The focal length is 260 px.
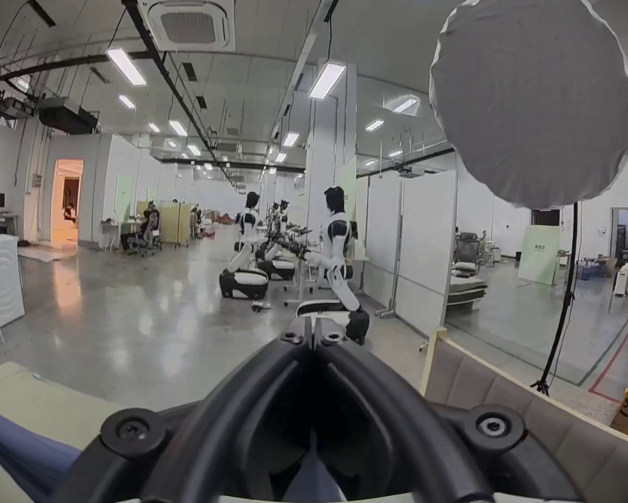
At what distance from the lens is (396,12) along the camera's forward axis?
3227mm

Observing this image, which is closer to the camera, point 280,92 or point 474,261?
point 474,261

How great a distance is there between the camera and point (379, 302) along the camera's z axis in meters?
3.742

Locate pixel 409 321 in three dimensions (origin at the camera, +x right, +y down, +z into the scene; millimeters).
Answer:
(1137, 863, 2964)

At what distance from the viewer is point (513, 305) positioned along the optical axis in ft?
11.953

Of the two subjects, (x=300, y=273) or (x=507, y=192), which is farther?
(x=300, y=273)

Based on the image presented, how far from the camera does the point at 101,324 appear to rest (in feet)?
7.115

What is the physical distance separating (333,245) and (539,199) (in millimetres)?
1741

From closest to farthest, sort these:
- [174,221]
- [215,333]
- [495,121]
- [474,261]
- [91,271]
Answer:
1. [495,121]
2. [215,333]
3. [91,271]
4. [474,261]
5. [174,221]

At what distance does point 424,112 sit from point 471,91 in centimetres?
814.3

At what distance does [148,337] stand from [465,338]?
344.2 cm

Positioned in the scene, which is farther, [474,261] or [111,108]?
[111,108]

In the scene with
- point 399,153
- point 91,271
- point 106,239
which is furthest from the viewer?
point 399,153

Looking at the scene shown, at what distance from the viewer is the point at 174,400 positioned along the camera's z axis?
1451mm

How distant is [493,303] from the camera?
3.849 metres

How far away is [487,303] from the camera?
12.670 ft

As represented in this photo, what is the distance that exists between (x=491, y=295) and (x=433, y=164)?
659.1 centimetres

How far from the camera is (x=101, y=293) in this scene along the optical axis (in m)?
2.948

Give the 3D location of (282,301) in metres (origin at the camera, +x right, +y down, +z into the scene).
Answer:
(-0.463, 0.737, 3.798)

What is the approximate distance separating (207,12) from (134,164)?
21.611 feet

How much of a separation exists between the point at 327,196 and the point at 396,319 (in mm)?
1871

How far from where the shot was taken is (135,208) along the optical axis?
271.24 inches

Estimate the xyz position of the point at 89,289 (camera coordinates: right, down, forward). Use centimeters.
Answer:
(-334.0, 71.2, 296.0)
